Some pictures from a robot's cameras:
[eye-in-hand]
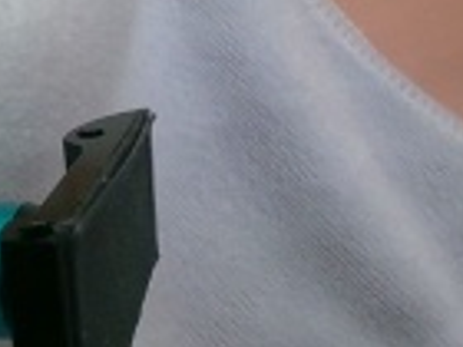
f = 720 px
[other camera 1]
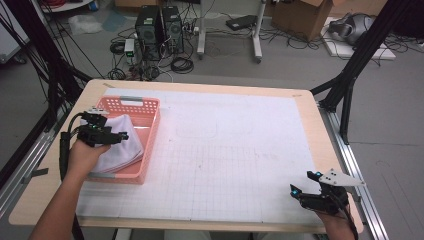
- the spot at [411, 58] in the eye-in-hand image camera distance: 19 centimetres
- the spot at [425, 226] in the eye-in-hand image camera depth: 17 centimetres
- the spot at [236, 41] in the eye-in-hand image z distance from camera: 17 centimetres
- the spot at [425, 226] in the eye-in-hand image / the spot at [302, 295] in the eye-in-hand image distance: 3 centimetres
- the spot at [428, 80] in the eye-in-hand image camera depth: 19 centimetres
